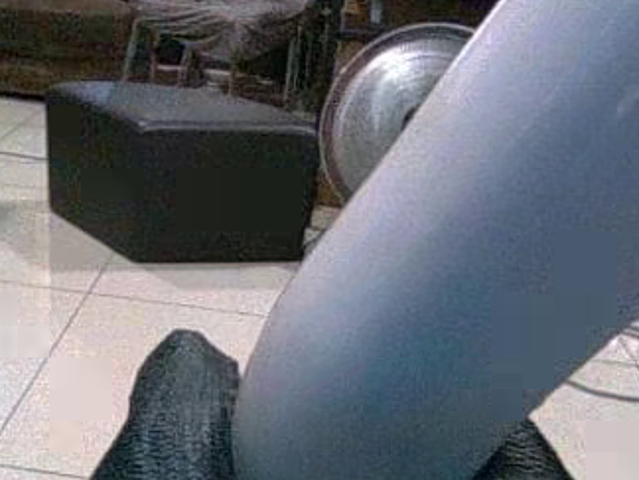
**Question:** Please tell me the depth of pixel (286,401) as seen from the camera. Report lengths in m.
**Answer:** 0.066

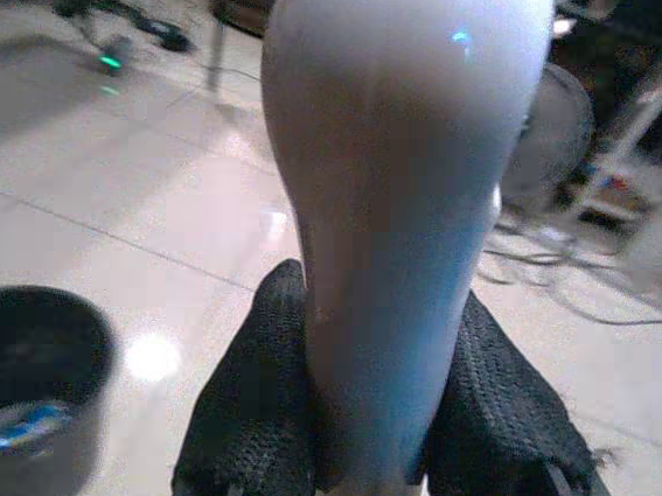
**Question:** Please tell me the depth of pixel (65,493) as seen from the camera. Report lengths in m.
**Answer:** 0.610

